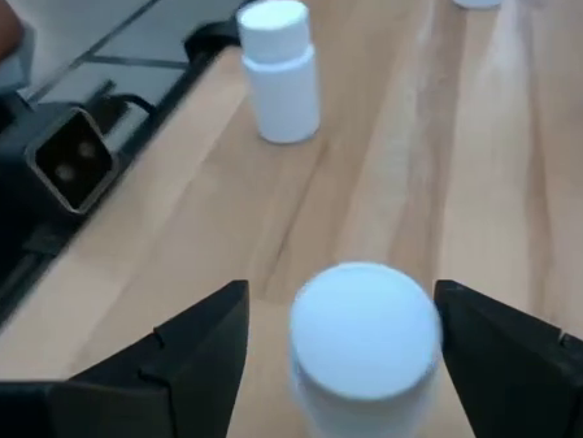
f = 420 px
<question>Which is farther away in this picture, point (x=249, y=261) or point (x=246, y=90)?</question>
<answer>point (x=246, y=90)</answer>
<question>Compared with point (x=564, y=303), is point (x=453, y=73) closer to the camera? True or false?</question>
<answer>false</answer>
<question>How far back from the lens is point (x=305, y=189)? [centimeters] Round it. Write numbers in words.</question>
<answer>twenty-three centimetres</answer>
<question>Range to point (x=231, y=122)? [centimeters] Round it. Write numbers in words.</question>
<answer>twenty-eight centimetres</answer>
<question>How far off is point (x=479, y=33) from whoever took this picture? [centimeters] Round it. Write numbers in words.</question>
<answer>thirty-one centimetres</answer>
